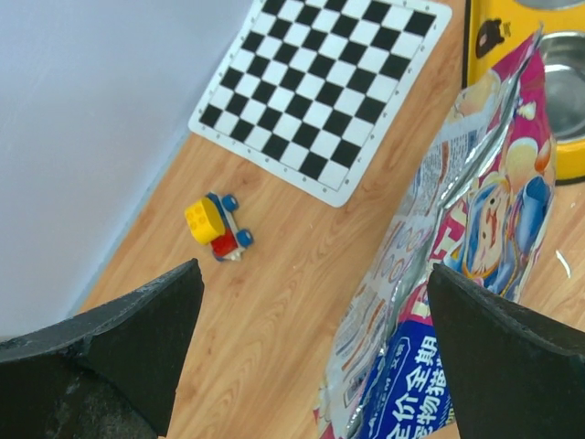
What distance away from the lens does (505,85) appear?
0.23 m

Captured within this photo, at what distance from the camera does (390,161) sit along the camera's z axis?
21.70 inches

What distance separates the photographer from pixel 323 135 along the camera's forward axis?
1.977 feet

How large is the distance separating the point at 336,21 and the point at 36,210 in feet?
1.79

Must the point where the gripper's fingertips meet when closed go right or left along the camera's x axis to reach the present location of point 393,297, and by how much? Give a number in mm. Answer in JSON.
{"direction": "right", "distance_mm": 48}

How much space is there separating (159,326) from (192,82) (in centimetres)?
64.8

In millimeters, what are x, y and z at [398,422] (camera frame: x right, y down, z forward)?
(72, 138, 262)

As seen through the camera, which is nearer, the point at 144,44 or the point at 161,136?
the point at 144,44

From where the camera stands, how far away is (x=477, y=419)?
0.327 feet

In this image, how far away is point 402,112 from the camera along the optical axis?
0.56 m

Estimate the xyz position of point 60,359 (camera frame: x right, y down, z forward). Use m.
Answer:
(-0.039, 0.024, 0.069)

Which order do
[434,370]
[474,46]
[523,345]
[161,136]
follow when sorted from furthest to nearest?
[161,136]
[474,46]
[434,370]
[523,345]

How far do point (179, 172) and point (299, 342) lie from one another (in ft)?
1.18

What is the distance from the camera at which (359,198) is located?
0.56 metres

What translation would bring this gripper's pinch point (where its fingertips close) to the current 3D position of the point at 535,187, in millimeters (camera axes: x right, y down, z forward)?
(197, -46, 171)

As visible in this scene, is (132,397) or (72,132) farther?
(72,132)

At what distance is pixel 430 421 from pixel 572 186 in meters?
0.35

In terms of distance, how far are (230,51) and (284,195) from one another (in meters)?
0.29

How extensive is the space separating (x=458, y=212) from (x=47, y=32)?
1.727 ft

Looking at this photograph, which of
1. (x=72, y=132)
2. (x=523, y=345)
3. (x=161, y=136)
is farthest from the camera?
(x=161, y=136)

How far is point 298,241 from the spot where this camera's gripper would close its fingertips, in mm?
437

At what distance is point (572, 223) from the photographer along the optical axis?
44.3 cm

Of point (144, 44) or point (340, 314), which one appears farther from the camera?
point (144, 44)

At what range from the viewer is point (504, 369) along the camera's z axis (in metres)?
0.09

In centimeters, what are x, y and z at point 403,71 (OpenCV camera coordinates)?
(16.3, -21.6, 56.9)

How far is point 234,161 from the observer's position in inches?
26.02

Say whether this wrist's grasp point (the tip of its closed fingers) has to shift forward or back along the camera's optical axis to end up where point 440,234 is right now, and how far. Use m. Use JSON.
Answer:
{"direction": "forward", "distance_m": 0.082}
